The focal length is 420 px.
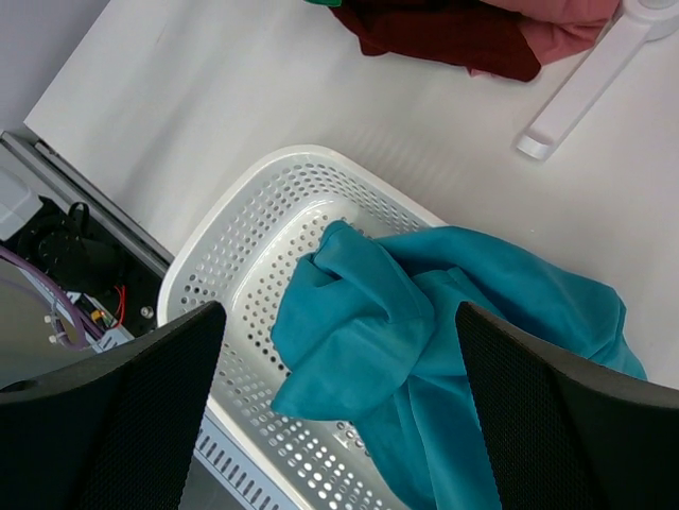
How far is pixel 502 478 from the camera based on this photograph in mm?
106

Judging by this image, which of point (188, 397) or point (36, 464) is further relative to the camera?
point (188, 397)

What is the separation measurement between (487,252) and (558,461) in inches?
9.68

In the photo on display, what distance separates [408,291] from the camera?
32.0 centimetres

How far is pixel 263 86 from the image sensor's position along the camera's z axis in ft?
1.656

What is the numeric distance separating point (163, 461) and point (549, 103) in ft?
1.394

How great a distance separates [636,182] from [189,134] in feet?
1.618

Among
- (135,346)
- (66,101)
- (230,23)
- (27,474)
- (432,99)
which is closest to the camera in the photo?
(27,474)

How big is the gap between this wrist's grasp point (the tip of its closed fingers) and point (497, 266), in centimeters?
19.5

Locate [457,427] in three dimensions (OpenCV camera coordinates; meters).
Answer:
(0.093, 0.139, 0.339)

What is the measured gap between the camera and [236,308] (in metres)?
0.453

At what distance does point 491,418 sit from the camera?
0.114 metres

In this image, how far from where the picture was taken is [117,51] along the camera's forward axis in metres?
0.583

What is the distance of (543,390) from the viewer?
0.084 m

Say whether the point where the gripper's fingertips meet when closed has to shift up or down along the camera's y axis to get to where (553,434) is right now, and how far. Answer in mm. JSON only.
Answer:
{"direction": "down", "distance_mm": 18}

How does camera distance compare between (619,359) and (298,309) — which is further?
(298,309)

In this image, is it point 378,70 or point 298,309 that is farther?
point 378,70

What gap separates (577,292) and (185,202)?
0.429 m

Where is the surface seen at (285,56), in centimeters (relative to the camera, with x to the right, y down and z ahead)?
(-7.1, -24.5, 50.4)

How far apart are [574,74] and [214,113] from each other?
0.401m

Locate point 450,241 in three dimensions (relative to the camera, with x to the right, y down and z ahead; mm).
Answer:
(82, -12, 321)

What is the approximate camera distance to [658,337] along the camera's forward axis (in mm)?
347

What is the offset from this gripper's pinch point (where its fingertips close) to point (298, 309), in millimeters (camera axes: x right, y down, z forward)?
(-39, 29, 218)

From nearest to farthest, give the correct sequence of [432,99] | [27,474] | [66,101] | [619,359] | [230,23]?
1. [27,474]
2. [619,359]
3. [432,99]
4. [230,23]
5. [66,101]

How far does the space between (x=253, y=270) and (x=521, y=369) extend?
0.387m

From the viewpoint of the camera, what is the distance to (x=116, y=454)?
0.080 m

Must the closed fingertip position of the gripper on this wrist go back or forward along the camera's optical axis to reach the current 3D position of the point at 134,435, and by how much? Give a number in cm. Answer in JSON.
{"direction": "back", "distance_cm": 6.3}
